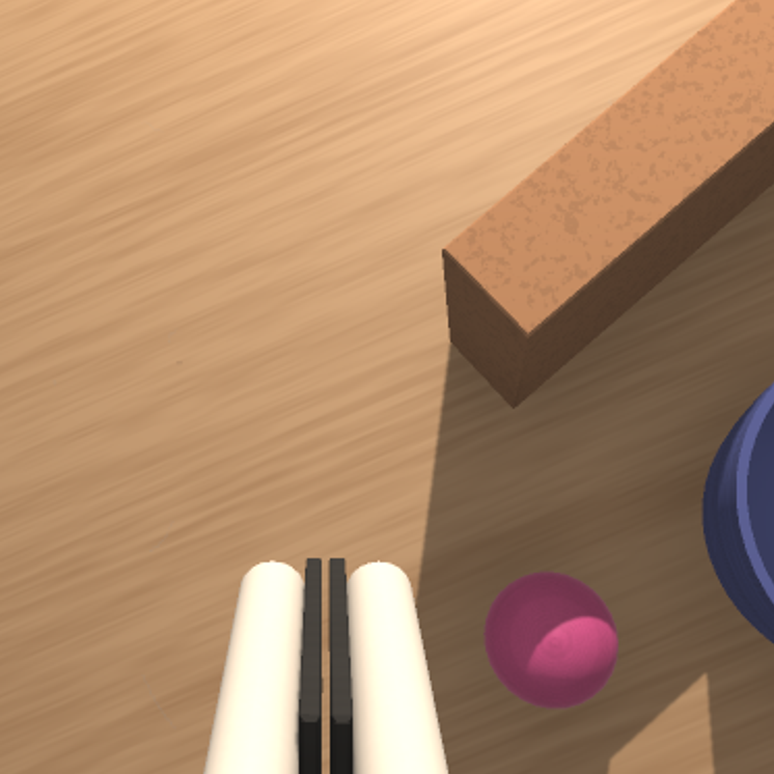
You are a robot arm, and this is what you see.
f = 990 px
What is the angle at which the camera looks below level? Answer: 77°
